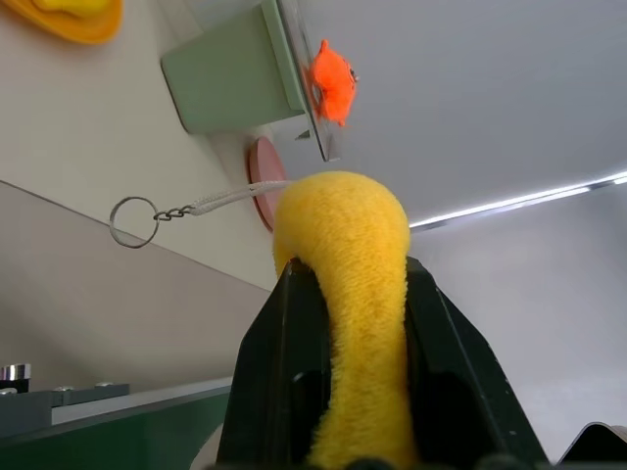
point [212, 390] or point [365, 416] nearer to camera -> point [365, 416]
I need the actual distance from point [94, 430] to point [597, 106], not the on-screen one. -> 43.4 inches
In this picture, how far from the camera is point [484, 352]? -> 2.4 inches
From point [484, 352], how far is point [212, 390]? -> 8.5 inches
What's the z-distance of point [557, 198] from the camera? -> 46.8 inches
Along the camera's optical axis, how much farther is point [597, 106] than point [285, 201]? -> 30.9 inches
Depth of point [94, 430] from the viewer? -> 5.9 inches
